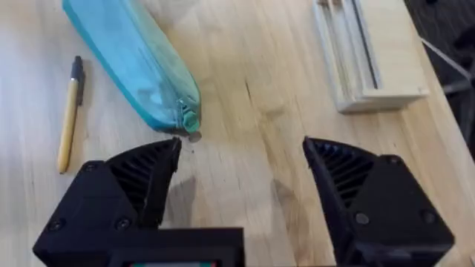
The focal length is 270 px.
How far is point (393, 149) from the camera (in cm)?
40.1
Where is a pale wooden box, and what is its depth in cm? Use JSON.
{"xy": [368, 55], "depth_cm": 38.3}
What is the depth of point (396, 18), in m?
0.401
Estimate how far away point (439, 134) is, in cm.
42.4
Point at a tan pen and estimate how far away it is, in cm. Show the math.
Pixel: (70, 118)
Endpoints: (63, 172), (80, 56)
Span in the image = sqrt((80 - 63)^2 + (172 - 56)^2) = 117 px
Physical span: about 14.9 cm
Depth = focal length * physical span / span in the image = 270 * 14.9 / 117 = 34.4 cm
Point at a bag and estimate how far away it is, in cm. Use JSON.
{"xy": [130, 63], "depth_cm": 31.1}
